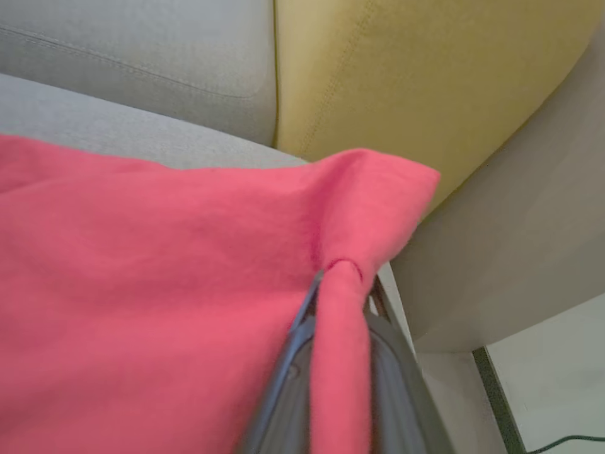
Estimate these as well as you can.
Please tell me the depth of point [457, 345] as seen from the camera.
=> 71.4 centimetres
Which one is closer to the lens, point [249, 25] or point [97, 75], in this image?
=> Point [97, 75]
i need the depth for point [417, 145]
=> 42.5 centimetres
Which of point [174, 88] or point [549, 405] is the shorter distance from the camera?
=> Point [174, 88]
Estimate the distance that separates point [417, 145] and point [549, 405].
=> 65.7 centimetres
What's the camera's distance to point [49, 57]?
=> 36.4 centimetres
Point [249, 25] to point [174, 88], how far?
=> 25.0 centimetres
